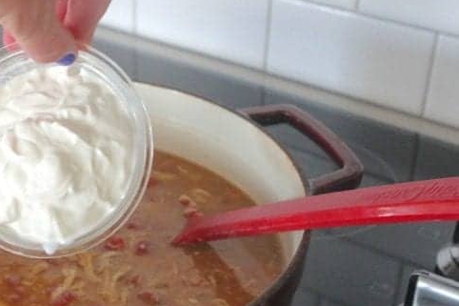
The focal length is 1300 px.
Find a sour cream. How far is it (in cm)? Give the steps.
Location: (52, 155)
Endpoints: (29, 239), (75, 68)
Size in pixels = sqrt((75 - 29)^2 + (239 - 68)^2) = 177 px
Actual size ≈ 8.8 cm
Depth = focal length * actual size / size in pixels = 1300 * 8.8 / 177 = 64.6 cm
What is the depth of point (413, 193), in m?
0.58
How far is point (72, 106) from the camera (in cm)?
64.7
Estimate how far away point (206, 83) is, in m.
0.88
